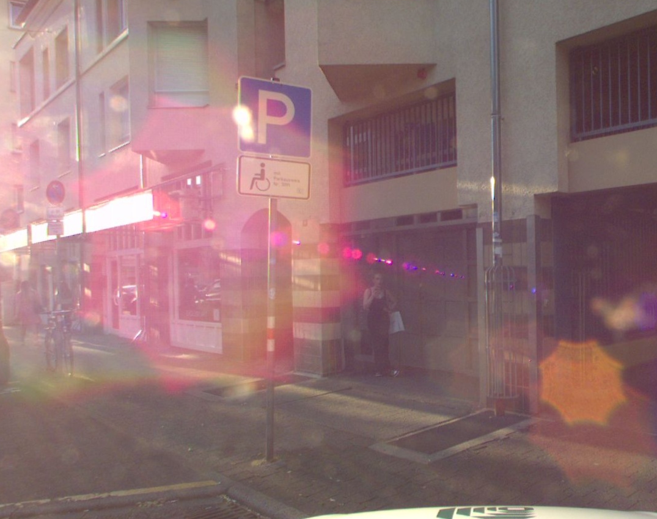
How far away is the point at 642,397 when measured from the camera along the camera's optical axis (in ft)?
19.8

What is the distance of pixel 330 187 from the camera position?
9.10 m

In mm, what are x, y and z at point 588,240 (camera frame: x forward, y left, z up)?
(6932, -3259, 254)

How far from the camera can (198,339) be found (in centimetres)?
1356

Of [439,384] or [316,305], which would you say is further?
[316,305]

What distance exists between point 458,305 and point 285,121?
463 cm

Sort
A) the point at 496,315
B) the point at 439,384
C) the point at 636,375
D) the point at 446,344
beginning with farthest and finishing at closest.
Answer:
1. the point at 446,344
2. the point at 439,384
3. the point at 636,375
4. the point at 496,315

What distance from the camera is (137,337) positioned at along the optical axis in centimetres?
1636

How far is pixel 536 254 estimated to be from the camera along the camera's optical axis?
19.5 feet

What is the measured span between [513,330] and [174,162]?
9.48m

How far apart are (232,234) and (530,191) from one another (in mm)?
6759

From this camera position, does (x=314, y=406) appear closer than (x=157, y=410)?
Yes

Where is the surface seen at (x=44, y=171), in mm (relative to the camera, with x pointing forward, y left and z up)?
(22852, 8953, 2847)

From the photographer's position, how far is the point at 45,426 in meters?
7.44

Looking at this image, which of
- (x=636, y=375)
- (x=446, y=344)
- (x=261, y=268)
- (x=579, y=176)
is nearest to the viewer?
(x=579, y=176)

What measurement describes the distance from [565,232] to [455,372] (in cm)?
302

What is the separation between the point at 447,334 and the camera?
29.6 ft

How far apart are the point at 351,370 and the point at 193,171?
616 cm

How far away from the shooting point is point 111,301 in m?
17.8

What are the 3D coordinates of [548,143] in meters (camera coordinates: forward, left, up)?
(5.76, -2.26, 1.18)

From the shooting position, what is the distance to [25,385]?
10.5 metres

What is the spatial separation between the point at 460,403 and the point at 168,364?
651cm
